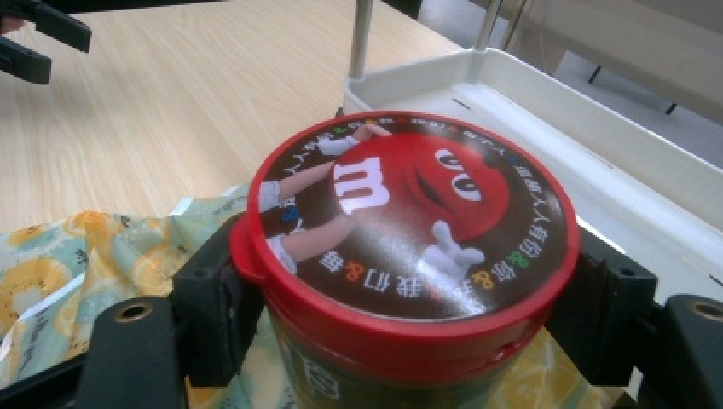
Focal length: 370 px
**Question:** Let me check the distance from the point at (604, 97) to the point at (660, 208). (in m) Roughly is fine.
**Answer:** 2.08

**Question:** How far away from the viewer does the point at (660, 208) sit? (in m) Roughly is fine.
**Answer:** 0.31

**Question:** Give me the depth of the point at (67, 133). (in m) Roughly is fine.
**Answer:** 0.33

**Question:** If you stretched a string from the point at (645, 28) straight to the point at (140, 169), how long would it be? (in m) Roughly is fine.
**Answer:** 1.61

**Question:** In this picture, how far from the camera is the point at (287, 104)? (in m) Roughly is fine.
**Answer:** 0.40

**Question:** Calculate the distance from the point at (108, 314) to the point at (287, 104). (in m) Roughly is fine.
**Answer:** 0.37

